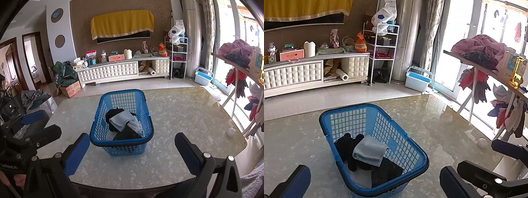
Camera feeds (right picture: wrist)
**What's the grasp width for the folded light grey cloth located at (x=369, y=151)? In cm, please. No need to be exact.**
approximately 6 cm

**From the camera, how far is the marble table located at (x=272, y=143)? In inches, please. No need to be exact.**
approximately 17 in

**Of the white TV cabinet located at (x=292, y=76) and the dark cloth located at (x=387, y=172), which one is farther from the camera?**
the white TV cabinet

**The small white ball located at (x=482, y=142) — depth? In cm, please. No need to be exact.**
approximately 54 cm

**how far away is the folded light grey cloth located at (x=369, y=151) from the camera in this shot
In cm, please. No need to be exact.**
approximately 33 cm

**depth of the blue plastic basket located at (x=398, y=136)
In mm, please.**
approximately 381 mm

